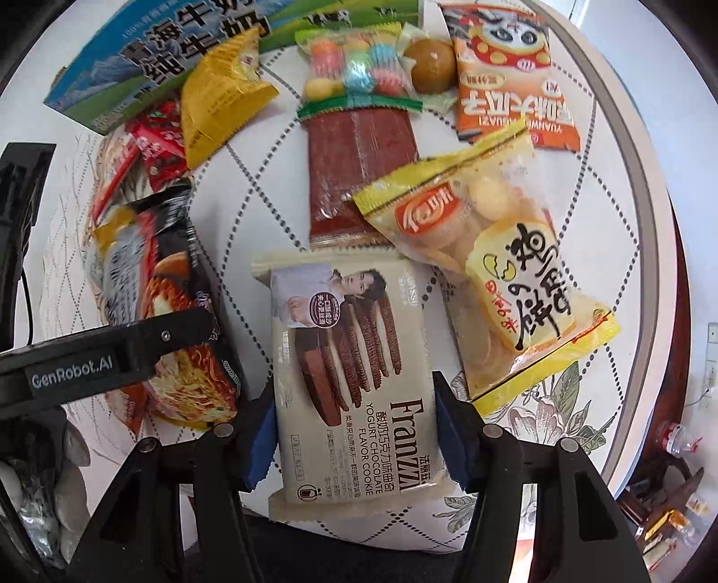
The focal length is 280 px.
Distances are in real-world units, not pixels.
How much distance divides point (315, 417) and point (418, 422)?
0.038 metres

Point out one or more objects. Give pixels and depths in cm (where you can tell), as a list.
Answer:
- cookie pack [355,372]: 9.9 cm
- yellow rice-cracker bag [494,269]
- noodle packet [193,381]
- red strip packet [359,180]

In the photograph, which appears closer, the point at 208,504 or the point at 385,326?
the point at 208,504

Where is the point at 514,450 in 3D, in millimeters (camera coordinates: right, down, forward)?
(45, 41, 62)

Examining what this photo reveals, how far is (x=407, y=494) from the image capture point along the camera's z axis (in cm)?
9.3

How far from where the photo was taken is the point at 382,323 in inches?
3.95

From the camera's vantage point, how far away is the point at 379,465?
3.68 inches

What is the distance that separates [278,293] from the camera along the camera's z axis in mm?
102

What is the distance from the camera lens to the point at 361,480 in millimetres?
93

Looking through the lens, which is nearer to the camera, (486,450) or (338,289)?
(486,450)

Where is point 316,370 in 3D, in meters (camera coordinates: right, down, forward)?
(-0.015, 0.023, 0.099)

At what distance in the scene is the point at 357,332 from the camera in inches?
3.93

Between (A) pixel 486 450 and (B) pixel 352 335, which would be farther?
(B) pixel 352 335

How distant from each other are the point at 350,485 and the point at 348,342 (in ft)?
0.187

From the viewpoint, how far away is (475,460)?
66 mm

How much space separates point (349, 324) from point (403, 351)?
2.2 centimetres

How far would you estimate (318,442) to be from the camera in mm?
94

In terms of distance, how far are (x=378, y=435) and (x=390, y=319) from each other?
44mm
